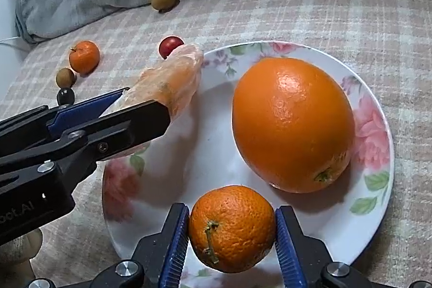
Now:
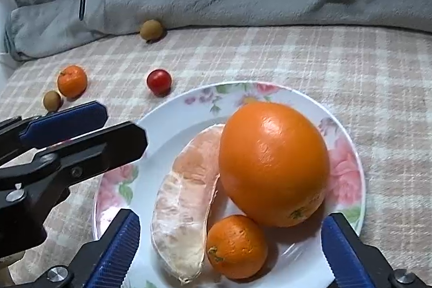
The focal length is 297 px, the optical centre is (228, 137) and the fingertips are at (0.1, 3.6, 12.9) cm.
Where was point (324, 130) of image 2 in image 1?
[347, 89]
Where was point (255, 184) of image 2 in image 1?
[273, 143]
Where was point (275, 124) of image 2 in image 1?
[292, 79]
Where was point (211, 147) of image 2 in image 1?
[227, 110]
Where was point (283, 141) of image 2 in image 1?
[301, 96]
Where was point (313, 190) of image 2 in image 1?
[338, 150]
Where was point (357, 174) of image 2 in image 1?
[384, 136]
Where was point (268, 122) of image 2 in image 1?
[284, 77]
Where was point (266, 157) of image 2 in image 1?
[284, 113]
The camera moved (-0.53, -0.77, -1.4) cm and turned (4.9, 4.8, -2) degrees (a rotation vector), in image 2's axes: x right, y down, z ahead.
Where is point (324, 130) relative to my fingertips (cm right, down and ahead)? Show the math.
Same point in image 1: (347, 89)
Lens distortion: too large to triangulate
Estimated depth ≈ 18.9 cm
Right of the camera ≈ 6.4 cm
Down from the camera ≈ -0.5 cm
Offset = (right, down, depth) - fingertips = (6.4, -0.5, 18.9) - (0.1, 3.6, 12.9) = (6.3, -4.1, 6.0) cm
Between the fingers? no
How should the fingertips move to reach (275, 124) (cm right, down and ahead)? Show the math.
Same point in image 1: (292, 79)
Lens distortion: too large to triangulate
Estimated depth ≈ 15.3 cm
Right of the camera = (x - centre x) · depth / focal length = (275 - 228) · 15.3 / 297 = 2.4 cm
Down from the camera = (y - centre y) · depth / focal length = (124 - 137) · 15.3 / 297 = -0.7 cm
Offset = (right, down, depth) - fingertips = (2.4, -0.7, 15.3) - (0.1, 3.6, 12.9) = (2.3, -4.3, 2.4) cm
Between the fingers? no
